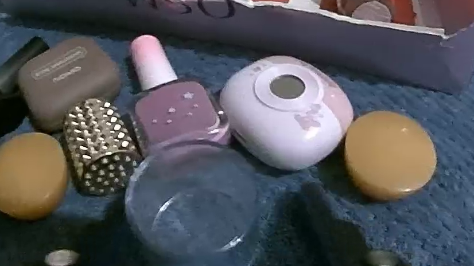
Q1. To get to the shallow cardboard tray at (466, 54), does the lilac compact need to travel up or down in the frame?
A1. up

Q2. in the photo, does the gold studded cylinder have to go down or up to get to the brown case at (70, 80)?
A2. up

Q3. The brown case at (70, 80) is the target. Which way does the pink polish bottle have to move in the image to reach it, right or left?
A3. left

